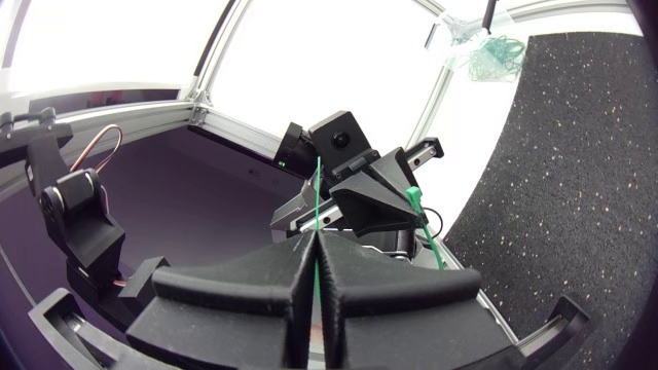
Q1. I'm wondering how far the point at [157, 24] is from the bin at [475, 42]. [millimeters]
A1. 705 millimetres

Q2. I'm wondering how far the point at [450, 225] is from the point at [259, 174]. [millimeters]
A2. 2608 millimetres

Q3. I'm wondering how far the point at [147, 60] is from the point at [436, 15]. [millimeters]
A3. 944 millimetres

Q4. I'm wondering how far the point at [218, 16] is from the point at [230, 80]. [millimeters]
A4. 229 millimetres

